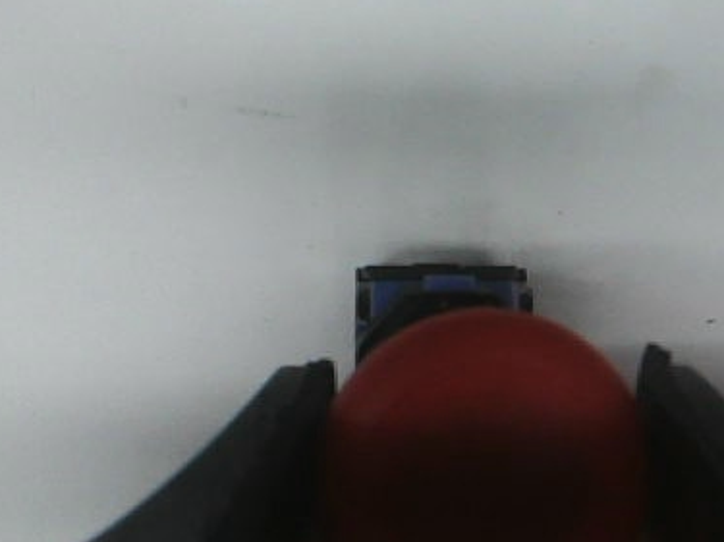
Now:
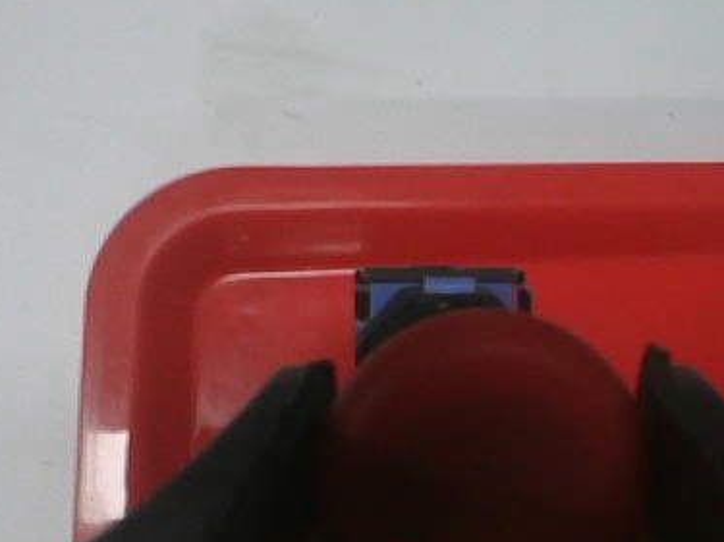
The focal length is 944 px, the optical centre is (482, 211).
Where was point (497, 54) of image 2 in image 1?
out of view
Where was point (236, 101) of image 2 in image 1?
hidden
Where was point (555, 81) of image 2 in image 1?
out of view
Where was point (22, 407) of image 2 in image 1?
out of view
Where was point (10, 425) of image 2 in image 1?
out of view
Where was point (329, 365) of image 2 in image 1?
on the gripper
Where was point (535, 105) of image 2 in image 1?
out of view
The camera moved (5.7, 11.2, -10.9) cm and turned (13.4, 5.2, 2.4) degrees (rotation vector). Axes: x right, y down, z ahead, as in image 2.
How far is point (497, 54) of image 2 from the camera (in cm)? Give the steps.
In image 1: out of view, so can't triangulate
Depth by eye ≈ 31.3 cm
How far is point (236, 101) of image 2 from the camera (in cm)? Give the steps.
In image 1: hidden, so can't triangulate
Depth by eye ≈ 29.1 cm
